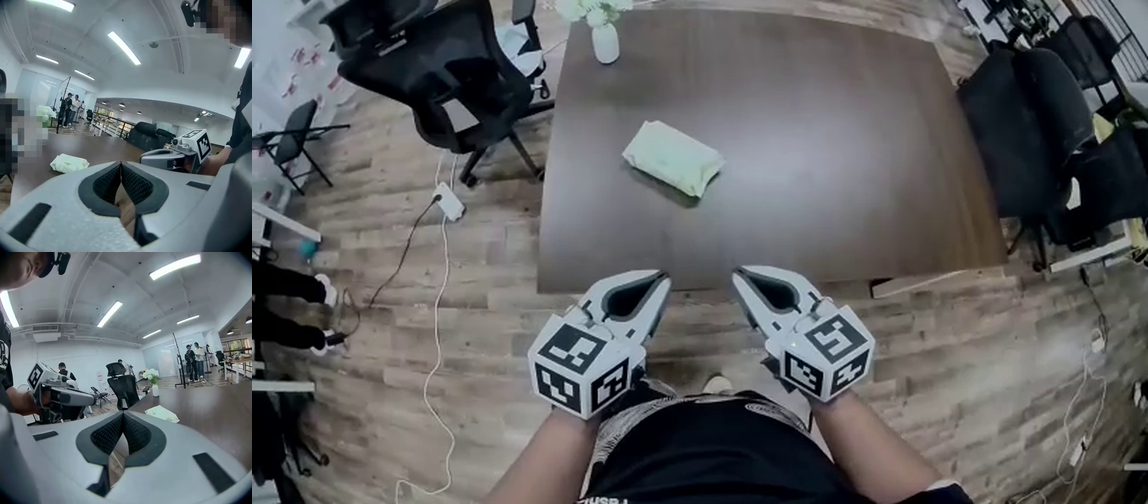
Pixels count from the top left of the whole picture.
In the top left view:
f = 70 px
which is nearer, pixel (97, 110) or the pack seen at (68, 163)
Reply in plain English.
Comparing how far pixel (97, 110) and the pack seen at (68, 163) are from the camera, the nearer is the pack seen at (68, 163).

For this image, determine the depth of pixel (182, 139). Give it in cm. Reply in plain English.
Along the camera's viewing axis, pixel (182, 139) is 18.6cm out.

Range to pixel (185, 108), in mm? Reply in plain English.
Looking through the camera, pixel (185, 108) is about 3627mm away.

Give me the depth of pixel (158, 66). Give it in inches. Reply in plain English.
From the lens, pixel (158, 66) is about 94.7in away.

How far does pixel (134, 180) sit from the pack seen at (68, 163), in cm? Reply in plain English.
The pack seen at (68, 163) and pixel (134, 180) sit about 38.1cm from each other.

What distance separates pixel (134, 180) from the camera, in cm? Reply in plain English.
The depth of pixel (134, 180) is 7.4cm.

